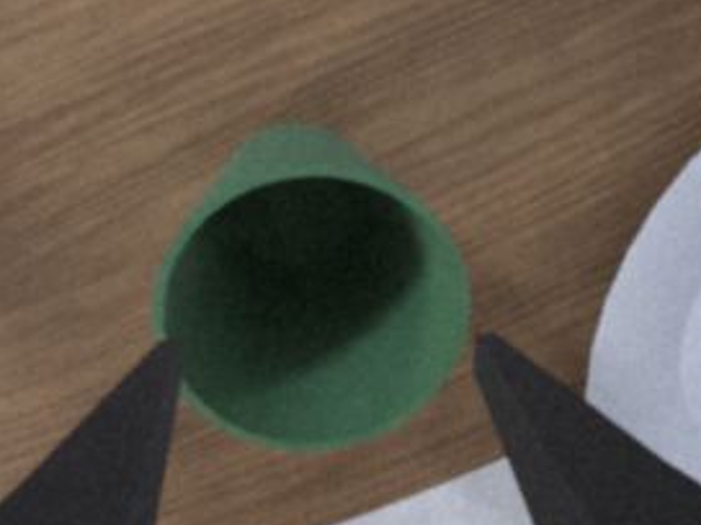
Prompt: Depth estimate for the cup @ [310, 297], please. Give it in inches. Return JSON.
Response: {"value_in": 12.0}

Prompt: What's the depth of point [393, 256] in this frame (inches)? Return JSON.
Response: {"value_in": 11.1}

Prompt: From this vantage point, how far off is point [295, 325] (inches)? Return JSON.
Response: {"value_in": 11.3}

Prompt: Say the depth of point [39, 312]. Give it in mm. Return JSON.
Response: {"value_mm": 329}

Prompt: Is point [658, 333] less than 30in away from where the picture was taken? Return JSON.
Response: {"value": true}

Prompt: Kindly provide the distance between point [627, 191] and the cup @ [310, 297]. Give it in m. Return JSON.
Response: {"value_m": 0.147}

